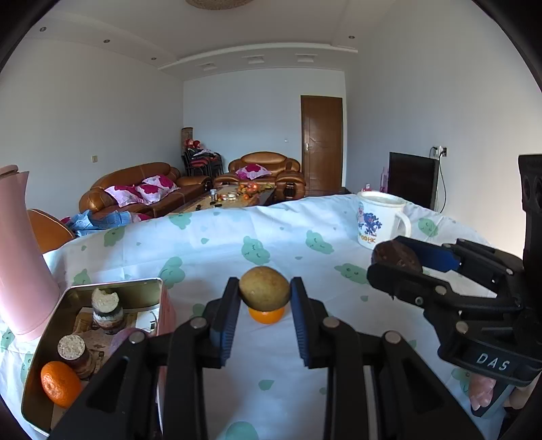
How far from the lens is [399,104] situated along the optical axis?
5.073ft

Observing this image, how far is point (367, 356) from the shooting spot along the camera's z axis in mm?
61

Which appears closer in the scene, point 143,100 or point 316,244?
point 316,244

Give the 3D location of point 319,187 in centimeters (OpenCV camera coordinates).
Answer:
(116.7, -96.0, 427.7)

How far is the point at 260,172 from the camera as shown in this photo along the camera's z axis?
11.242 ft

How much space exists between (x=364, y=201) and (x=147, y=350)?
0.37 metres

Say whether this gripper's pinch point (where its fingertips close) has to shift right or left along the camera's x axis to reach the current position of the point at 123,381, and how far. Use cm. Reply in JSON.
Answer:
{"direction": "left", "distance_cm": 4.6}

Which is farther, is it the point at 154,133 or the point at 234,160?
the point at 234,160

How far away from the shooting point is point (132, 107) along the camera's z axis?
2384mm

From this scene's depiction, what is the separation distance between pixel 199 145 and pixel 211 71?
175.3 centimetres

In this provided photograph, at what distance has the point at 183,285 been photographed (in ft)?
0.90

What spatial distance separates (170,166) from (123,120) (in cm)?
127.2

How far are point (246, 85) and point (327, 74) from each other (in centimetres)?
174.5

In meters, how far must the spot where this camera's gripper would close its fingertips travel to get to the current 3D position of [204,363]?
0.07

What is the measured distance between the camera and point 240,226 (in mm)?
372

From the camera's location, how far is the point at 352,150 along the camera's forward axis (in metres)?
3.56

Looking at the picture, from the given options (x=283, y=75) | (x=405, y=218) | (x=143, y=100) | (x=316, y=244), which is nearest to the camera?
(x=405, y=218)

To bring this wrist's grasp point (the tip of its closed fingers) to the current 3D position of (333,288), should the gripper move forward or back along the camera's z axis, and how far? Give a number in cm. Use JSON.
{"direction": "forward", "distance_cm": 12.9}

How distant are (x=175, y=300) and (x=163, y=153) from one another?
398.9 cm

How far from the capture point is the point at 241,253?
0.35 m

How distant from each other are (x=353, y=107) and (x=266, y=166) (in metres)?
2.07

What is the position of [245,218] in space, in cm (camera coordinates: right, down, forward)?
(-3.7, -2.4, 38.0)

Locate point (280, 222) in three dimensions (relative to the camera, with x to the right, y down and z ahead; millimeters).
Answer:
(29, -18, 396)

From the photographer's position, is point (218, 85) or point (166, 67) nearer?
point (166, 67)

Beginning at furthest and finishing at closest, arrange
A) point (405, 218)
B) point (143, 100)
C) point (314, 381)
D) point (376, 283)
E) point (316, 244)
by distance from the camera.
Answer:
point (143, 100) → point (316, 244) → point (405, 218) → point (314, 381) → point (376, 283)

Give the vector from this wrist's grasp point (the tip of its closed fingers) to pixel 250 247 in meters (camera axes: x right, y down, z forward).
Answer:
(-0.025, -0.006, 0.231)

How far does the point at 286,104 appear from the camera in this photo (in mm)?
3684
